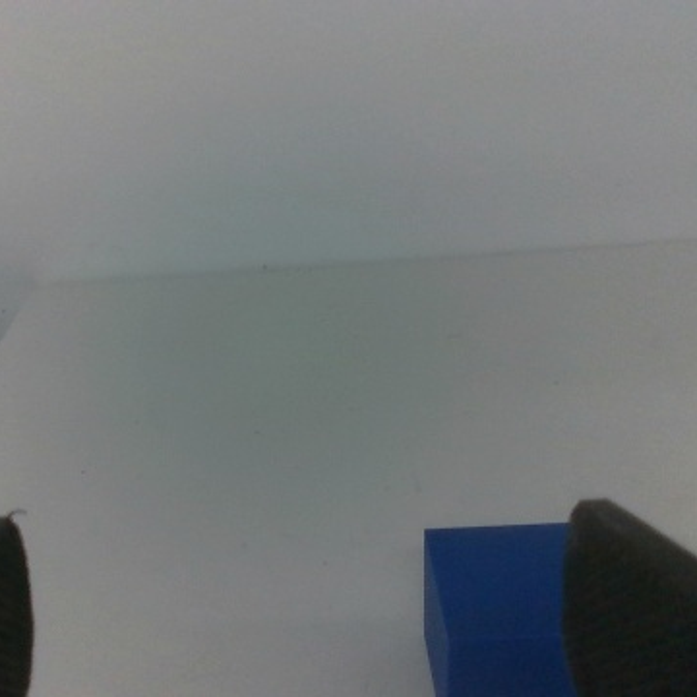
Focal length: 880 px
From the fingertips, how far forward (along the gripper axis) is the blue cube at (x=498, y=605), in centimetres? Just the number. 12.8
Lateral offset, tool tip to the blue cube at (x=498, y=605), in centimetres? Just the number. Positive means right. +6.9
